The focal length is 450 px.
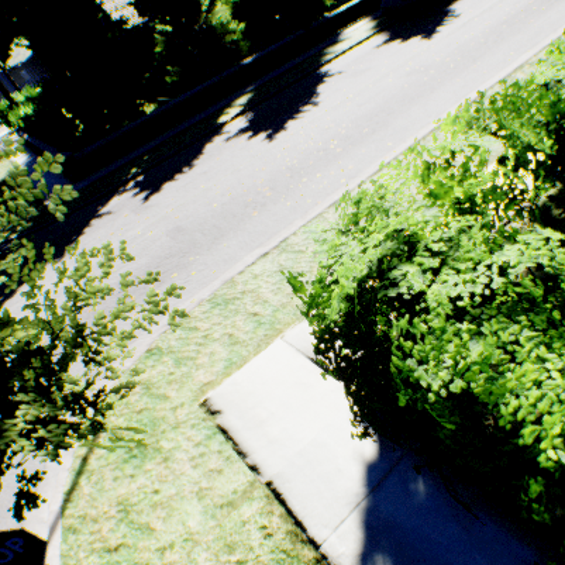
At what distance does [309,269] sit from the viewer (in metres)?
6.57

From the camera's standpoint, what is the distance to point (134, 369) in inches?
115

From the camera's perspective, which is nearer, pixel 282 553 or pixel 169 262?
pixel 282 553

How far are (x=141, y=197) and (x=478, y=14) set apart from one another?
11.9 m

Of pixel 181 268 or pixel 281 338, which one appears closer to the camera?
pixel 281 338

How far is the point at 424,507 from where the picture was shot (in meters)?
3.29

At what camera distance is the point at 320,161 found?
9910 millimetres

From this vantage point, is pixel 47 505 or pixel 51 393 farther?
pixel 47 505

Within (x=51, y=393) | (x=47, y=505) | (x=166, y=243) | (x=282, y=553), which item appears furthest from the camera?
(x=166, y=243)

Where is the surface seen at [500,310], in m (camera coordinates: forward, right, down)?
(2.41, 1.23, 0.16)

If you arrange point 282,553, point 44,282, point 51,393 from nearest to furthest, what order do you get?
point 51,393 → point 282,553 → point 44,282

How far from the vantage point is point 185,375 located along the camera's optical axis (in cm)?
587

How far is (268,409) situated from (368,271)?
217 centimetres

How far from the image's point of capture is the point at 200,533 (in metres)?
4.00

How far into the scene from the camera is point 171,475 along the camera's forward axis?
4.67m

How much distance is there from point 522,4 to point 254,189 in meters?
10.4

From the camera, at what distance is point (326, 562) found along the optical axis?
10.9 feet

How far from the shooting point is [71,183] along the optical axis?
17360mm

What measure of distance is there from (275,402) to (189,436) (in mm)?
1021

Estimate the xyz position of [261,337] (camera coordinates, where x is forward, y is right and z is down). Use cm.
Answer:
(581, -25, 71)

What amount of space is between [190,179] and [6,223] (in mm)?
9655

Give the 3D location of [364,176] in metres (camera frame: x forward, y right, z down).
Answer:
(8.20, 1.52, -1.91)

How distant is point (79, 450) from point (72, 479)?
41 cm
